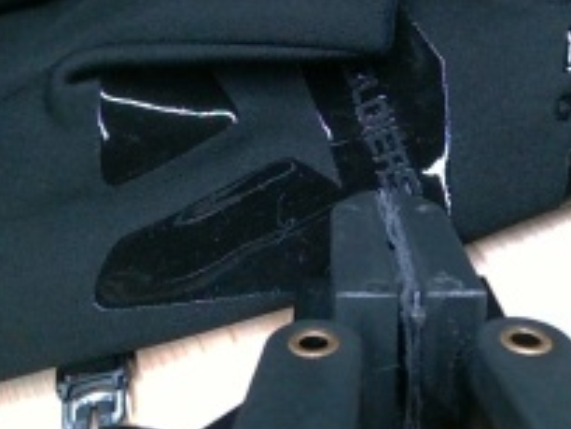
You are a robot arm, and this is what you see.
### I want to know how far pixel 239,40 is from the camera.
5.2 inches.

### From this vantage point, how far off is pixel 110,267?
4.7 inches.

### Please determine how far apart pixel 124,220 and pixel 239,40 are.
1.8 inches.

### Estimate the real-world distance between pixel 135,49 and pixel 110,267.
1.9 inches.

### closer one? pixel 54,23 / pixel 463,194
Pixel 463,194.

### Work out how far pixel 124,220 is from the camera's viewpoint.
4.9 inches.

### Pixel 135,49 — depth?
5.3 inches.

